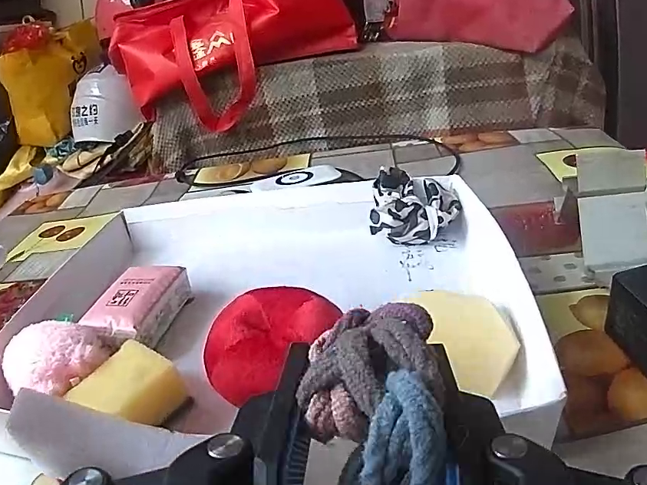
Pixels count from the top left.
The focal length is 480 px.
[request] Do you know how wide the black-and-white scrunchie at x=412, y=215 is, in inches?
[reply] Around 2.2 inches
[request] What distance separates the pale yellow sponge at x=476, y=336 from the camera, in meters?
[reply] Around 0.212 meters
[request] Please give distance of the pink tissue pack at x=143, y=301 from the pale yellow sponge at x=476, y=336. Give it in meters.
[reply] Around 0.190 meters
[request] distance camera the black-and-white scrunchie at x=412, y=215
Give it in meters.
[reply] Around 0.328 meters
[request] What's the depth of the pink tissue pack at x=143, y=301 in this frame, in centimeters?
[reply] Around 25.9 centimeters
